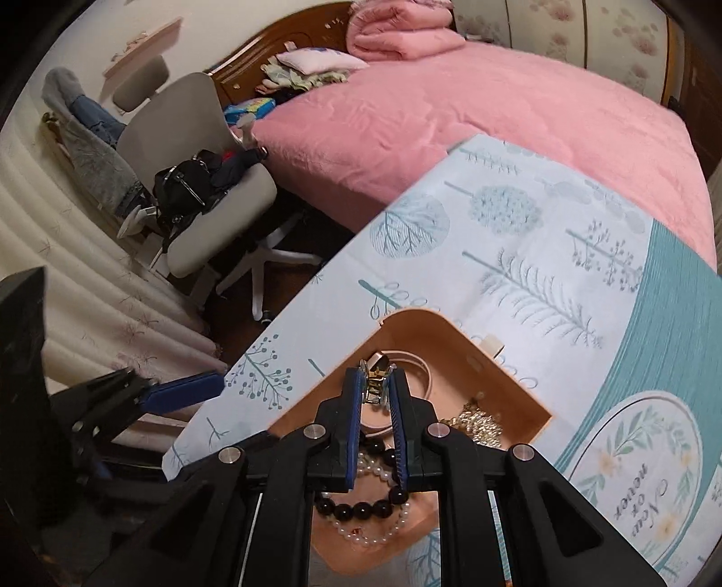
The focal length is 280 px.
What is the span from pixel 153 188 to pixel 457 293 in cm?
111.5

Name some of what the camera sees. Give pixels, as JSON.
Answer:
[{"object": "small gold clip", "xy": [375, 384]}]

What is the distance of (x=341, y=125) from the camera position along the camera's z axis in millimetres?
745

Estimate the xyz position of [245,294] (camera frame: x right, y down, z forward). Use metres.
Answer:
(-0.584, -0.076, 1.176)

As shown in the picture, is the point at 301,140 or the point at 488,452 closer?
the point at 488,452

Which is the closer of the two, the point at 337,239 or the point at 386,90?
the point at 386,90

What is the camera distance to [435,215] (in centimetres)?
29.4

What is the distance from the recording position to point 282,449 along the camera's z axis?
70mm

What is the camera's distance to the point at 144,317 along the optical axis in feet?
2.25

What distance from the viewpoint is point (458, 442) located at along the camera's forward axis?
75 millimetres

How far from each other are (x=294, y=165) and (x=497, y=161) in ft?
2.28

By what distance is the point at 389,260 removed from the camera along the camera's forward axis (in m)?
0.28

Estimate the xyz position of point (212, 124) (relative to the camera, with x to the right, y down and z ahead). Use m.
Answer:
(-0.604, -0.701, 0.737)

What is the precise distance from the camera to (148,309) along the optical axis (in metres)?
0.72

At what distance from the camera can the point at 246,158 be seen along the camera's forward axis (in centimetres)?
84.7

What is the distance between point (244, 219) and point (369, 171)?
1.406 feet

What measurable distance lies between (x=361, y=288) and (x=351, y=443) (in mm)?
206

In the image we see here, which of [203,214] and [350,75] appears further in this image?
[350,75]
